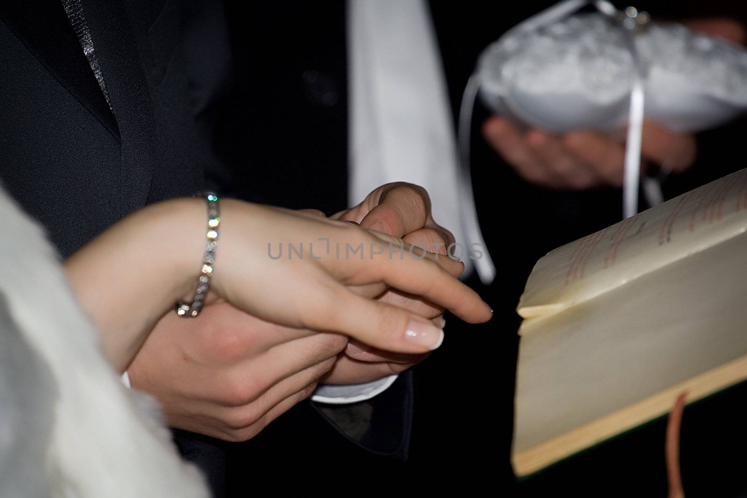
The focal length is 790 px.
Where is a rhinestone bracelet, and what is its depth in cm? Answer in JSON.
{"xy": [205, 262], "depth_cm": 41.2}
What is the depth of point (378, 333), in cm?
43.6
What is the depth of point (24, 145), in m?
0.473
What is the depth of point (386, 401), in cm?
61.0
